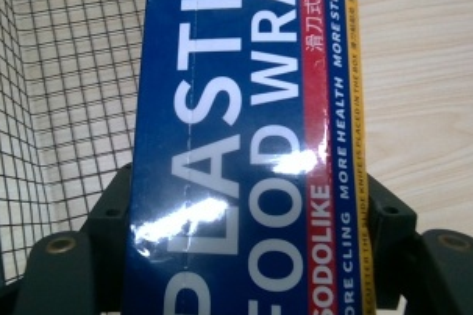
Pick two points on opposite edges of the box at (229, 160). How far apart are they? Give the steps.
Physical size ≈ 5.0 cm
Opposite edges: (133, 160), (362, 160)
Size in the image = 362 − 133 = 229 px
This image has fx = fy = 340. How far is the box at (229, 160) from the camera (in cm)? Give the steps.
Distance = focal length × physical size ÷ size in the image = 340 × 5.0 ÷ 229 = 7.4 cm
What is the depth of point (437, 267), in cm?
6.2
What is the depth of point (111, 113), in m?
0.250
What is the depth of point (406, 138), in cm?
26.8
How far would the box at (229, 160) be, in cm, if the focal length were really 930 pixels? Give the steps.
Distance = focal length × physical size ÷ size in the image = 930 × 5.0 ÷ 229 = 20.3 cm
